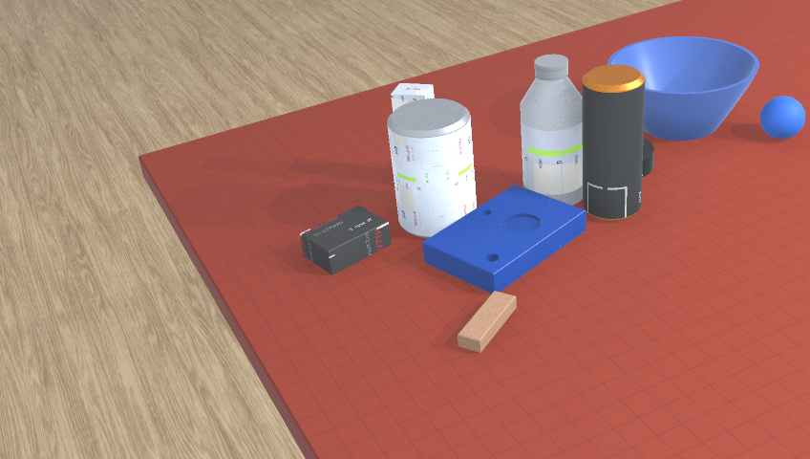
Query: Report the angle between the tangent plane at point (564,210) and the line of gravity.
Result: 90 degrees.
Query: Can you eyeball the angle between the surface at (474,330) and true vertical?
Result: 90 degrees.
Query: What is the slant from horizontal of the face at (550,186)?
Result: 90 degrees.
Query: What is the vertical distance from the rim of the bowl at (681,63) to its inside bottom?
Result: 6 centimeters.
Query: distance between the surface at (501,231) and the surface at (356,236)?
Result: 13 centimeters.
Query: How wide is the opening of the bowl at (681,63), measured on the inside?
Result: 14 centimeters.
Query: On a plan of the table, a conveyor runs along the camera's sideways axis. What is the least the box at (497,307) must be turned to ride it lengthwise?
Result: 59 degrees.
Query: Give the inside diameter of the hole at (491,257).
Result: 1 centimeter.
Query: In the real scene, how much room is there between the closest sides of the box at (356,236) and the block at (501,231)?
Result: 4 centimeters.
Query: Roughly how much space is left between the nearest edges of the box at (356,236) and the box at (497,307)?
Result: 13 centimeters.
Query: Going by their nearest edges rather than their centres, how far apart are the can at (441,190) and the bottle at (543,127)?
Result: 5 centimeters.
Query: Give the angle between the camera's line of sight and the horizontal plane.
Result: 31 degrees.
